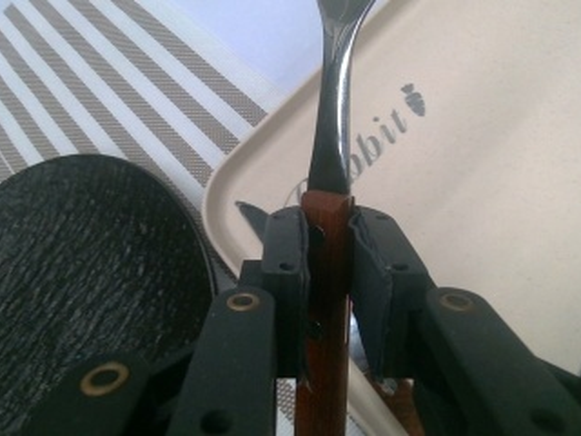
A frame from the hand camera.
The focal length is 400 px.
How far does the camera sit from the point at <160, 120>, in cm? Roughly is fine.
~25 cm.
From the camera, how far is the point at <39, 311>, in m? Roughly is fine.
~0.23 m.
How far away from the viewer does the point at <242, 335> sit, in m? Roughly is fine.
~0.06 m.
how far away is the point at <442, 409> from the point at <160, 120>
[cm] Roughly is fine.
~23 cm.
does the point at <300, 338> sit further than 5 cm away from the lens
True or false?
True.
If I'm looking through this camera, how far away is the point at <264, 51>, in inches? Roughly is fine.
~10 in.
